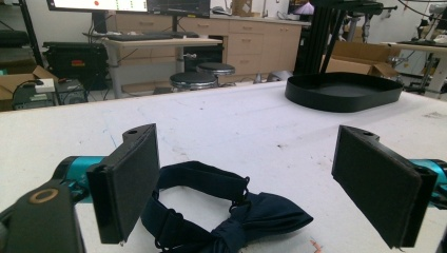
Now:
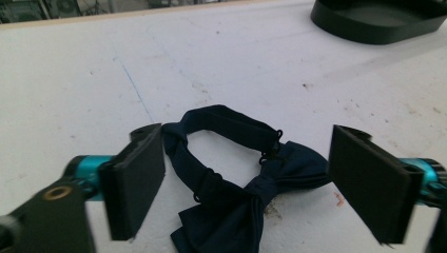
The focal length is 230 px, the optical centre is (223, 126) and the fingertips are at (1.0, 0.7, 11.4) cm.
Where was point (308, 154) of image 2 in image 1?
[279, 201]
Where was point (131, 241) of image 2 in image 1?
out of view
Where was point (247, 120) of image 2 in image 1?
[217, 171]
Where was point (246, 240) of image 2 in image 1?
out of view
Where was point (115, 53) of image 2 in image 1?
[106, 126]
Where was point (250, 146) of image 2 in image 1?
[220, 195]
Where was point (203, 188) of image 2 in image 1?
[164, 230]
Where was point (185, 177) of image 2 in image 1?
[150, 226]
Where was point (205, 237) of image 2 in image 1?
out of view
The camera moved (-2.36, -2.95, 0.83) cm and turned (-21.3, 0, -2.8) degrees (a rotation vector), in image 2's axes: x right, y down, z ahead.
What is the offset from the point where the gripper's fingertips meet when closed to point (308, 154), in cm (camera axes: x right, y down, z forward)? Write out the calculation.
In image 1: (279, 201)
Lens distortion: small
Corrected for the turn = (279, 201) rotated by (21.3, 0, 2.8) degrees = (275, 115)
Disparity in y = 115 - 154 = -39 px
Pixels from centre = 115 - 126 = -11 px
Depth = (focal length · move down - pixels from centre · move ahead) / disparity = (230 · (-2.95) - (-11) · 0.83) / (-39) = (-678.5 - (-9.13)) / (-39) = -669.37 / (-39) = 17.2 cm
Right of the camera = (x - centre x) · depth / focal length = (308 - 223) · 17.2 / 230 = 6.4 cm
Down from the camera = (y - centre y) · depth / focal length = (154 - 126) · 17.2 / 230 = 2.1 cm
From the fingertips = (right, down, depth) - fingertips = (6.4, 2.1, 17.2) - (1.0, 0.7, 11.4) = (5.4, 1.4, 5.8) cm
Is that point where the fingertips would close? no
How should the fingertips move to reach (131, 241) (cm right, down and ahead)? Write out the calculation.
In image 1: out of view, so can't triangulate
Estimated depth ≈ 13.3 cm
Right of the camera ≈ -5.4 cm
Down from the camera ≈ 6.8 cm
From the fingertips = (right, down, depth) - fingertips = (-5.4, 6.8, 13.3) - (1.0, 0.7, 11.4) = (-6.4, 6.1, 1.9) cm
Is that point where the fingertips would close? no
